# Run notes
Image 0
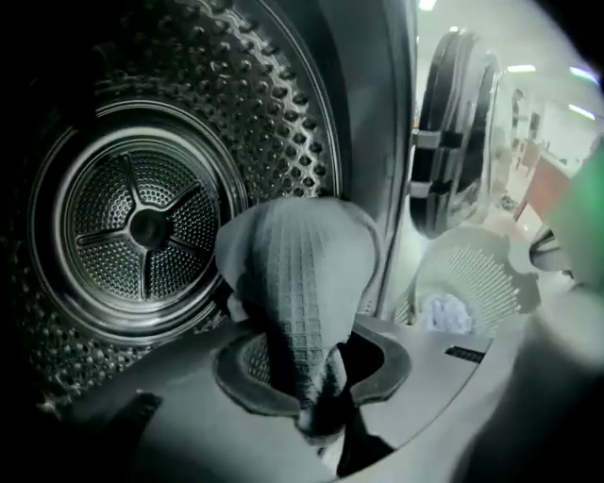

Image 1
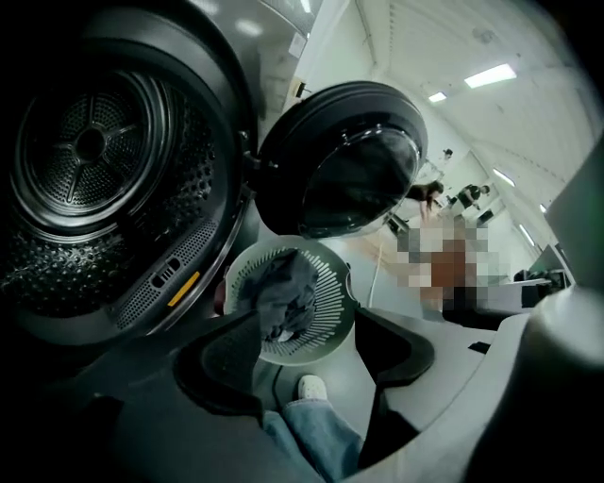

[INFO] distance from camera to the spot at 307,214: 0.302 metres.
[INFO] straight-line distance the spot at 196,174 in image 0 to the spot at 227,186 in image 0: 0.093 metres.
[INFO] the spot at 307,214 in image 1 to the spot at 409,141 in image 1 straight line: 0.262 metres.
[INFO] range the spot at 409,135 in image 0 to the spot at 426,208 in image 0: 0.125 metres.
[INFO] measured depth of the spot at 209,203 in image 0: 0.351 metres.
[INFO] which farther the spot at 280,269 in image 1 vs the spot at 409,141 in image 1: The spot at 280,269 in image 1.
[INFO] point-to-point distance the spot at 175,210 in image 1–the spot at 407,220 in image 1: 2.582 metres.
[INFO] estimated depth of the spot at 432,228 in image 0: 0.208 metres.
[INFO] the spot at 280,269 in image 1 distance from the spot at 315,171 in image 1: 0.310 metres.
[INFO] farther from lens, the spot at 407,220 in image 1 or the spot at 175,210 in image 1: The spot at 407,220 in image 1.
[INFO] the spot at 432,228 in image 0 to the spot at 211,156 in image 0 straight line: 0.525 metres.
